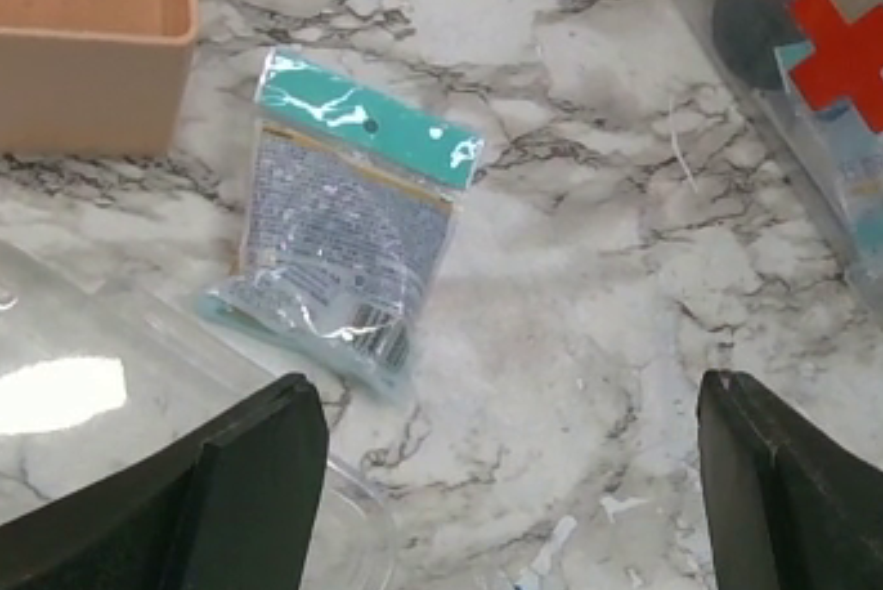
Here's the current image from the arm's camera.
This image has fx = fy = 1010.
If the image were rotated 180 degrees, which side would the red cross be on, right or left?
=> Left.
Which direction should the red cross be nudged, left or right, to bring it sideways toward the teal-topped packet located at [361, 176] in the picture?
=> Left.
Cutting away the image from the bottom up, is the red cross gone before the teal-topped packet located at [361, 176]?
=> No.
